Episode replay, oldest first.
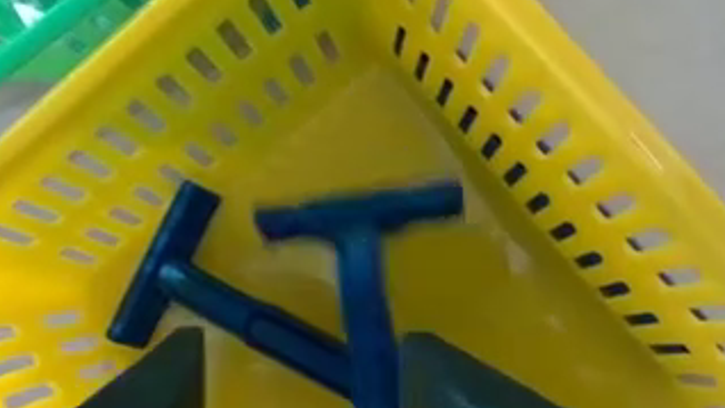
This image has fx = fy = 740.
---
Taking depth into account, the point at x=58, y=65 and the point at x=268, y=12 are 0.04 metres apart.
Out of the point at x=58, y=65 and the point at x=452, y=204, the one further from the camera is the point at x=452, y=204.
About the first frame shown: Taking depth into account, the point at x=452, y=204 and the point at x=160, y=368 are 0.09 metres apart.
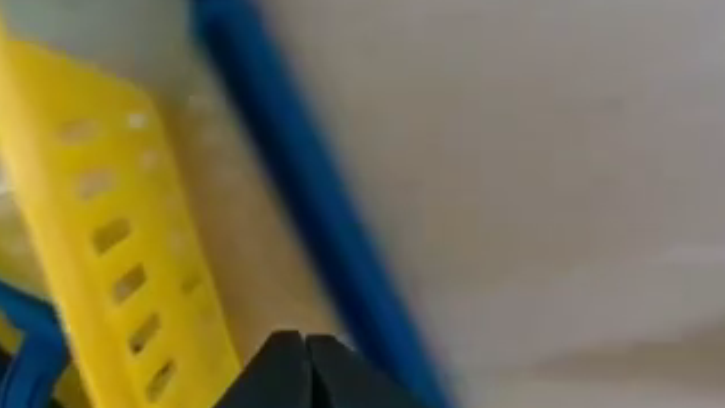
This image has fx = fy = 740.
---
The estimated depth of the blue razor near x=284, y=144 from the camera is 0.13 metres.
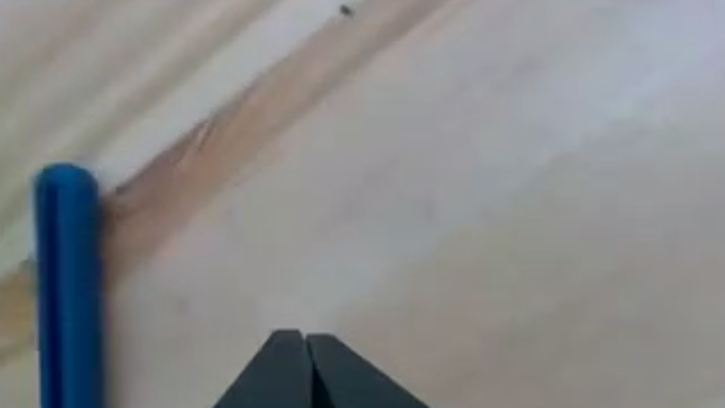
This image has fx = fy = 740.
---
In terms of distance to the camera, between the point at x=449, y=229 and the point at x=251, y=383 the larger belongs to the point at x=449, y=229.
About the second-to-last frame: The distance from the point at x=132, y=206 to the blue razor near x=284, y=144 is 0.03 metres.
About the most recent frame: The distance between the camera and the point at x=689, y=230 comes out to 0.13 metres.
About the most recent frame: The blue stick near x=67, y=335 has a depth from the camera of 0.13 metres.
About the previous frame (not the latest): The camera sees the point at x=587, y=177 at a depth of 0.13 metres.
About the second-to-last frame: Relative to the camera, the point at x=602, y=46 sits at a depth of 0.12 metres.
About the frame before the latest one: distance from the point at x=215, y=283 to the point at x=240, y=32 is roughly 0.05 metres
